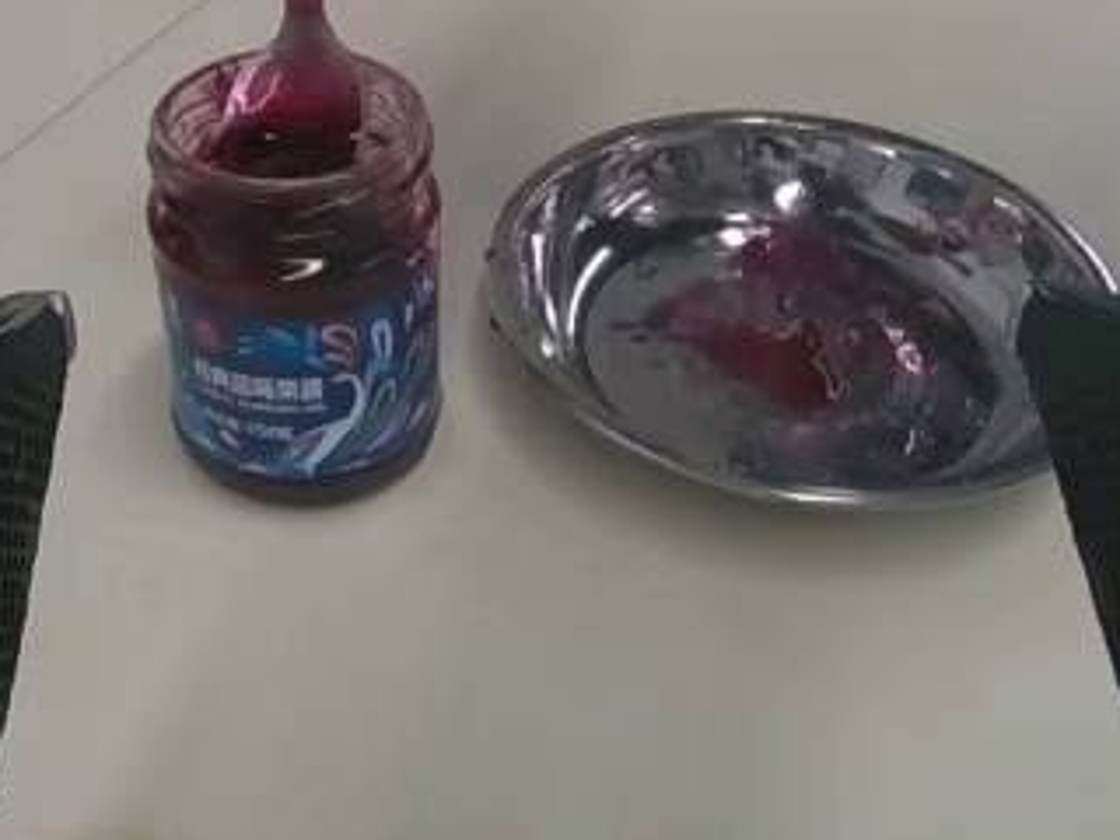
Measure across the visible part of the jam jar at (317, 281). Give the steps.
Physical span ≈ 5.2 cm
Endpoints: (159, 281), (435, 281)
Span in the image = 435 - 159 = 276 px
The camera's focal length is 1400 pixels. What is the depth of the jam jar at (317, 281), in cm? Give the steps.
Depth = focal length × physical span / span in the image = 1400 × 5.2 / 276 = 26.4 cm
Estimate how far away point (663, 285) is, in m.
0.332
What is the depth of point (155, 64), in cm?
42.5
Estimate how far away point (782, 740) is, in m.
0.235
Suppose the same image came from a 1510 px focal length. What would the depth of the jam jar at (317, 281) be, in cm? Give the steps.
Depth = focal length × physical span / span in the image = 1510 × 5.2 / 276 = 28.4 cm
